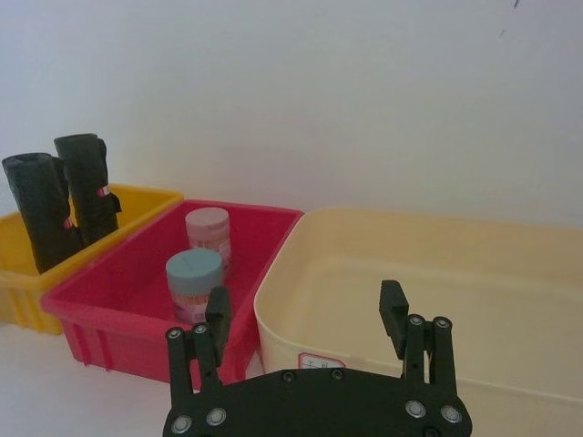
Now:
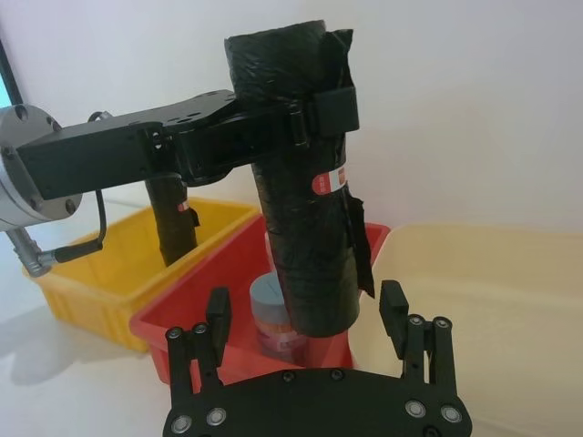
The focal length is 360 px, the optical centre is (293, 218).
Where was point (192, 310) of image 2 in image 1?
[110, 290]
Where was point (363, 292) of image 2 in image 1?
[270, 265]
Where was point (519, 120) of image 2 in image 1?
[413, 119]
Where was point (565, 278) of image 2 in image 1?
[447, 255]
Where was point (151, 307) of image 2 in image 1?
[65, 284]
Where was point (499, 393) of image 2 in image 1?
[387, 350]
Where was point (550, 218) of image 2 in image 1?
[439, 206]
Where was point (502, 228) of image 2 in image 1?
[398, 212]
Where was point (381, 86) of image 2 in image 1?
[298, 82]
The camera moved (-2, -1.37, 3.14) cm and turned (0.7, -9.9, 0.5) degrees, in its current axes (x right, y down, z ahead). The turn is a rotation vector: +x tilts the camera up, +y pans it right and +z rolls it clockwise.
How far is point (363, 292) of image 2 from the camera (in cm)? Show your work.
In image 1: (270, 265)
Lens distortion: small
Corrected for the turn = (270, 265) rotated by (-0.7, 9.9, -0.5) degrees = (333, 270)
Disparity in x = 333 − 363 = -30 px
Pixels from centre = 333 − 293 = 40 px
Depth = (focal length × move right − pixels from centre × move ahead) / disparity = (360 × (-2) − 40 × 3.14) / (-30) = (-720 − 125.6) / (-30) = -845.6 / (-30) = 28.2 cm
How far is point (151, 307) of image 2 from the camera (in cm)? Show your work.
In image 1: (65, 284)
Lens distortion: small
Corrected for the turn = (65, 284) rotated by (-0.7, 9.9, -0.5) degrees = (144, 284)
Disparity in y = 284 − 307 = -23 px
Pixels from centre = 284 − 218 = 66 px
Depth = (focal length × move down − pixels from centre × move ahead) / disparity = (360 × (-1.37) − 66 × 3.14) / (-23) = (-493.2 − 207.24) / (-23) = -700.44 / (-23) = 30.5 cm
